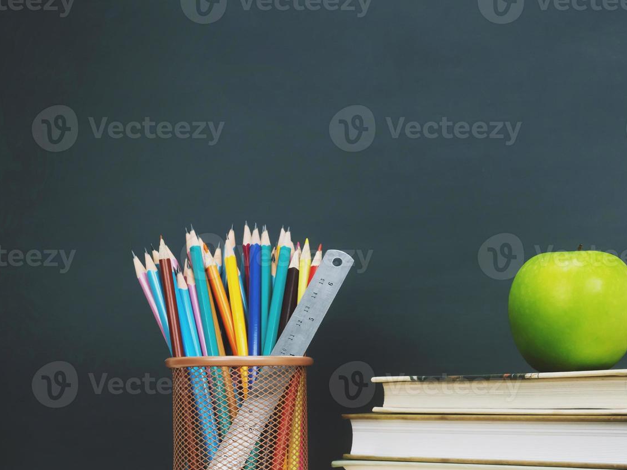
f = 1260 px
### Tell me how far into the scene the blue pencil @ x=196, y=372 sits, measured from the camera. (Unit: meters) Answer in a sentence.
From where the picture was taken, the blue pencil @ x=196, y=372 is about 0.746 meters away.

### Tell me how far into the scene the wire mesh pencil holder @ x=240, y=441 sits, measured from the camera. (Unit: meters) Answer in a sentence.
From where the picture was taken, the wire mesh pencil holder @ x=240, y=441 is about 0.738 meters away.

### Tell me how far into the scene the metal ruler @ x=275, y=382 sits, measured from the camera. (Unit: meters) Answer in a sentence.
From where the picture was taken, the metal ruler @ x=275, y=382 is about 0.746 meters away.

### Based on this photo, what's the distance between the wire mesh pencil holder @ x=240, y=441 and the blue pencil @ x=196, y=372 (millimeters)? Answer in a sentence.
The 3D distance between the wire mesh pencil holder @ x=240, y=441 and the blue pencil @ x=196, y=372 comes to 49 millimeters.

